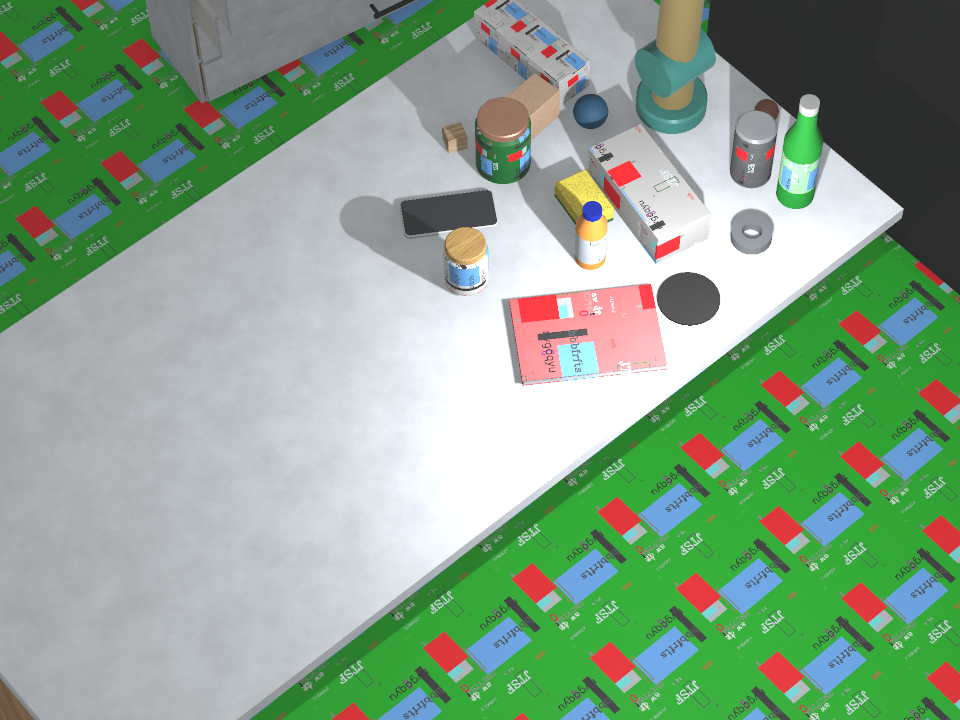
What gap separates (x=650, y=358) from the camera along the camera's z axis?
3713 millimetres

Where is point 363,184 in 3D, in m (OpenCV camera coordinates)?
(-0.186, -0.280, 3.913)

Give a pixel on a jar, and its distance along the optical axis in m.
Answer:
[503, 140], 3.814 m

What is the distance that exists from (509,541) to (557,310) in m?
0.670

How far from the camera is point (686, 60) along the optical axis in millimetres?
3843

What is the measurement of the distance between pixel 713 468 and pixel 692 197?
2.383 ft

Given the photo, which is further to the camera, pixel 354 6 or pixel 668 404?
pixel 354 6

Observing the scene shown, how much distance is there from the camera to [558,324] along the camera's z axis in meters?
3.748

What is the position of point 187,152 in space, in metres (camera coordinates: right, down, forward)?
(-0.569, -0.404, 4.774)

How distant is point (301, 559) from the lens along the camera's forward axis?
3.546m

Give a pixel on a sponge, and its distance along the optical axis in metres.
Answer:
(580, 194), 3.857 metres

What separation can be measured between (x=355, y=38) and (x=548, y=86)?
1.077m

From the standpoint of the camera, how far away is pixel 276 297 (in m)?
3.796

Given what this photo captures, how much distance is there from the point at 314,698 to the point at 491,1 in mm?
1202

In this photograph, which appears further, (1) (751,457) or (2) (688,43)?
(1) (751,457)

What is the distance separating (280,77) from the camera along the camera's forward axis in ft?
15.991

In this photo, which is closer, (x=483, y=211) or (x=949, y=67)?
(x=483, y=211)

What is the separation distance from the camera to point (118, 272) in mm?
3825

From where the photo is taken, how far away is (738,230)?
3.833m
